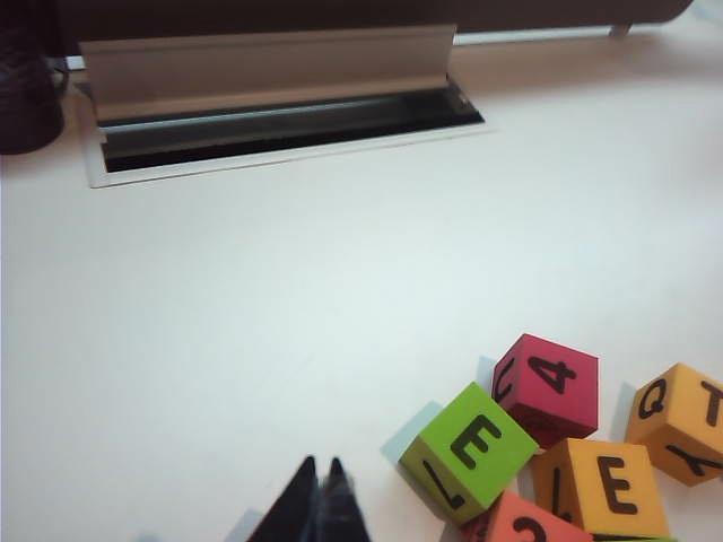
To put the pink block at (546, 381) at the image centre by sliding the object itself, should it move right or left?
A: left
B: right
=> A: left
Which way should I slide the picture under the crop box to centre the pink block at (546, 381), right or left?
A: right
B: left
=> B: left
